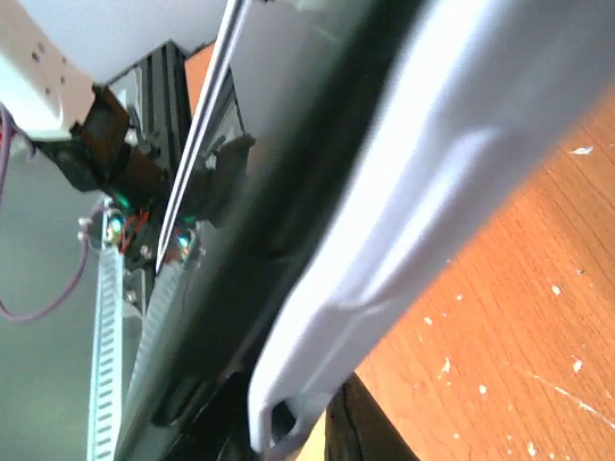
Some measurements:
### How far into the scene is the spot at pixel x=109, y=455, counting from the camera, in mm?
381 millimetres

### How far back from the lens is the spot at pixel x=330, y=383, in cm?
7.5 centimetres

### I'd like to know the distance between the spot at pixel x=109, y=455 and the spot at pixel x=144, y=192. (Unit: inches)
10.5 inches

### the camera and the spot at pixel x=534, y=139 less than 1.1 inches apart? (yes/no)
No

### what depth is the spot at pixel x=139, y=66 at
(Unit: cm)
70.0 centimetres

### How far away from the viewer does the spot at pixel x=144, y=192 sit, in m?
0.491 metres

